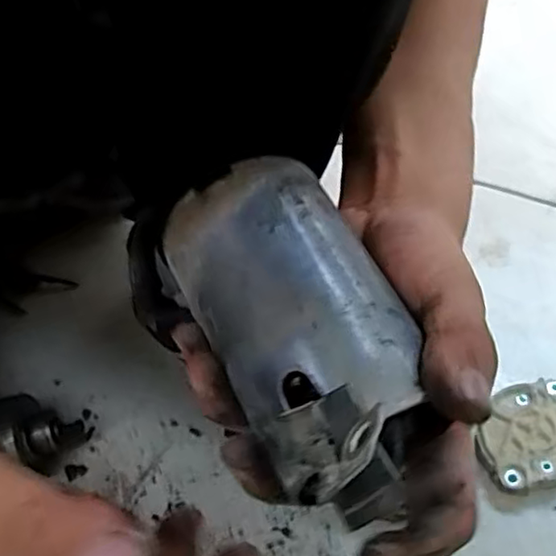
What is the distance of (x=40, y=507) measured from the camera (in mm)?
135

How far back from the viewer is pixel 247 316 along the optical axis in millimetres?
200

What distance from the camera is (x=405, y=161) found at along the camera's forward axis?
270 millimetres

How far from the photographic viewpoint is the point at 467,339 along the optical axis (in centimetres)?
17.6

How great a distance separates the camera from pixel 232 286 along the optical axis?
20.6 cm

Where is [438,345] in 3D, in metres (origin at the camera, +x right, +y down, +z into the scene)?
(0.046, 0.020, 0.176)

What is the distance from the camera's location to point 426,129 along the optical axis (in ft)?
0.894

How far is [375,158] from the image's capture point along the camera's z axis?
28.0 centimetres

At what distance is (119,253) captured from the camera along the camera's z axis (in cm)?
54.0

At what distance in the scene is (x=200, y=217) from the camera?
8.59 inches
